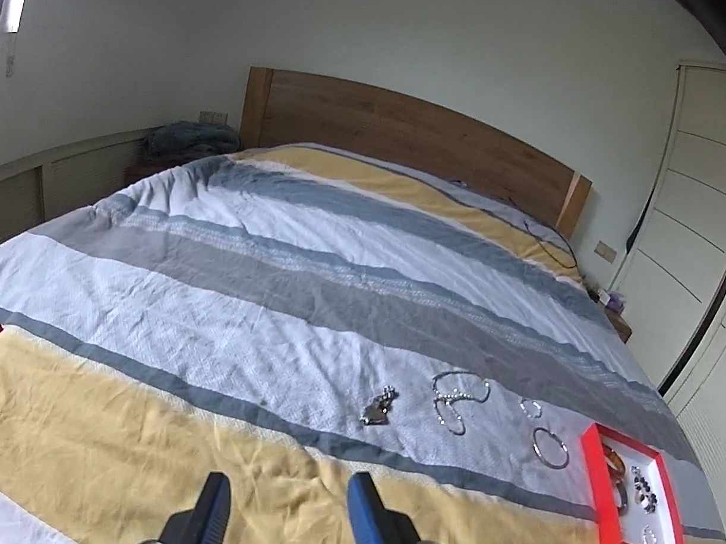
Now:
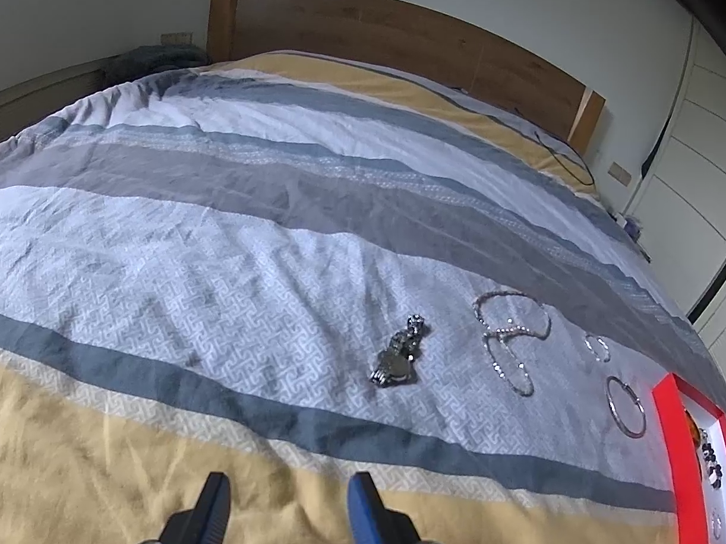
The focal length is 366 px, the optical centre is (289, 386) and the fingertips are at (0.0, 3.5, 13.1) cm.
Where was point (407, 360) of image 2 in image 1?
[383, 411]
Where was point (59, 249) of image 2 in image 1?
[166, 322]
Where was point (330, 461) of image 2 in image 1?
[336, 460]
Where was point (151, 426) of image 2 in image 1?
[243, 433]
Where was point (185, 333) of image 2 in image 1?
[257, 388]
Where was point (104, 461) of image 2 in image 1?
[217, 448]
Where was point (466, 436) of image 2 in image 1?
[415, 454]
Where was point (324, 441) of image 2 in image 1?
[333, 449]
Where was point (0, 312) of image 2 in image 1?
[132, 357]
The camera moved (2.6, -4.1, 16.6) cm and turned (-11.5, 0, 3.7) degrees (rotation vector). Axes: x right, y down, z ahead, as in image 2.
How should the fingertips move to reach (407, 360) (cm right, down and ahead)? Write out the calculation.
Match in image 1: (383, 411)
Lens distortion: too large to triangulate
Estimated depth ≈ 22.1 cm
Right of the camera ≈ 7.4 cm
Down from the camera ≈ -1.6 cm
From the fingertips = (right, down, depth) - fingertips = (7.4, -1.6, 22.1) - (0.0, 3.5, 13.1) = (7.4, -5.1, 9.0) cm
Is that point where the fingertips would close? no
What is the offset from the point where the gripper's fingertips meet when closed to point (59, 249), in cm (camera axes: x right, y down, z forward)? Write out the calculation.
Match in image 1: (166, 322)
Lens distortion: too large to triangulate
Estimated depth ≈ 23.7 cm
Right of the camera ≈ -18.6 cm
Down from the camera ≈ -11.1 cm
From the fingertips = (right, down, depth) - fingertips = (-18.6, -11.1, 23.7) - (0.0, 3.5, 13.1) = (-18.6, -14.6, 10.6) cm
Is that point where the fingertips would close? no
